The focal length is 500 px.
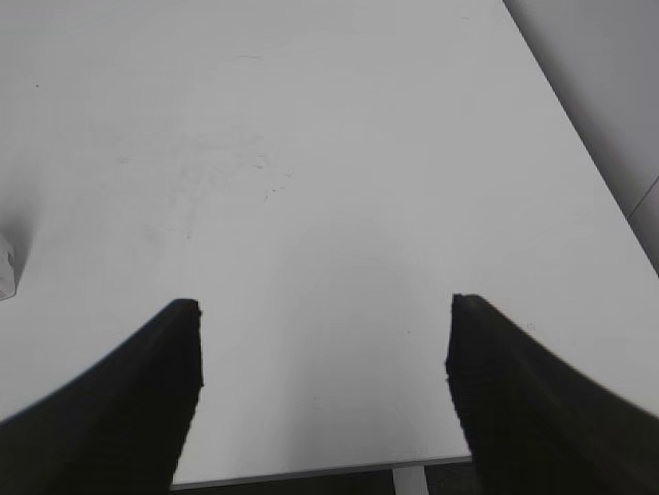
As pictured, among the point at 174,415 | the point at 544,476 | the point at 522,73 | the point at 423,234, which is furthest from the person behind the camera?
the point at 522,73

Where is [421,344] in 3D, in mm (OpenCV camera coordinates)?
(67, 86, 377)

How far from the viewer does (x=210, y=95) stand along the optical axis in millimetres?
546

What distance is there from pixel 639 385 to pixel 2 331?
46.3 centimetres

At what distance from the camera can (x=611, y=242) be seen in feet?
1.440

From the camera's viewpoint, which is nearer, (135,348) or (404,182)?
(135,348)

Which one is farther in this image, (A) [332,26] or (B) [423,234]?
(A) [332,26]

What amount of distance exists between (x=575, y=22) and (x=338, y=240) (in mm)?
391

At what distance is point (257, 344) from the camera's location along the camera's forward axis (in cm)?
37.3

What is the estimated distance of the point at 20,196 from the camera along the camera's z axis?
453 mm

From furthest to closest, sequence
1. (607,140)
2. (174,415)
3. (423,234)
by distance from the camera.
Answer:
1. (607,140)
2. (423,234)
3. (174,415)

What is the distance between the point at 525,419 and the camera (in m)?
0.082

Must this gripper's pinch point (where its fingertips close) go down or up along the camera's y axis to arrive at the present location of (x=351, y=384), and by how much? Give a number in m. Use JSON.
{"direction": "down", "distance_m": 0.084}

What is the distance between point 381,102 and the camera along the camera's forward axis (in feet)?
1.792

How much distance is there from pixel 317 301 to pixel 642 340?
0.246m

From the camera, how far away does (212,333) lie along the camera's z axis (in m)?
0.378

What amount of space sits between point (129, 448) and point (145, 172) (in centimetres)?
42.8

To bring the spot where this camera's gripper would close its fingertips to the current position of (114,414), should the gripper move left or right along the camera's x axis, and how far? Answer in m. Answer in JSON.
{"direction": "left", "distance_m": 0.031}

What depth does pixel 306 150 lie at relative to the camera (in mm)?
499

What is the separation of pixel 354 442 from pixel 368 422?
0.016 m

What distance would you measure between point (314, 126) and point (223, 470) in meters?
0.330

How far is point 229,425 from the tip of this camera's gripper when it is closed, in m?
0.251

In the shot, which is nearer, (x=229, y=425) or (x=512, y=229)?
(x=229, y=425)

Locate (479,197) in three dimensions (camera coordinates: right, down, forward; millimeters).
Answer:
(136, -29, 466)

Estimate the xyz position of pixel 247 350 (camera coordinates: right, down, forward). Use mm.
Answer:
(-62, 89, 370)

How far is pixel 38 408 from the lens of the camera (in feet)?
0.247

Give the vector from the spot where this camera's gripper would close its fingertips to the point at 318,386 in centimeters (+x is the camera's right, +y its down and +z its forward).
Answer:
(-0.8, 8.5, 23.5)
